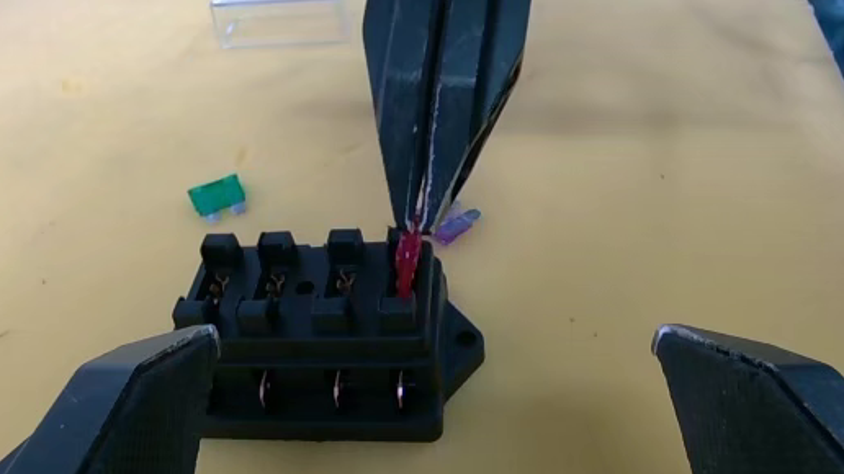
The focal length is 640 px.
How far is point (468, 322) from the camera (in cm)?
16.8
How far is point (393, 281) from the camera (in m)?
0.150
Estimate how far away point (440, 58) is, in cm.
12.3
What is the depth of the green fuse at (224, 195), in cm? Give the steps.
Real size ≈ 1.9 cm
Opposite edges: (193, 206), (245, 189)
Apparent size = √((245 - 193)² + (206 - 189)²) = 55 px
Depth = focal length · real size / apparent size = 640 · 1.9 / 55 = 22.1 cm
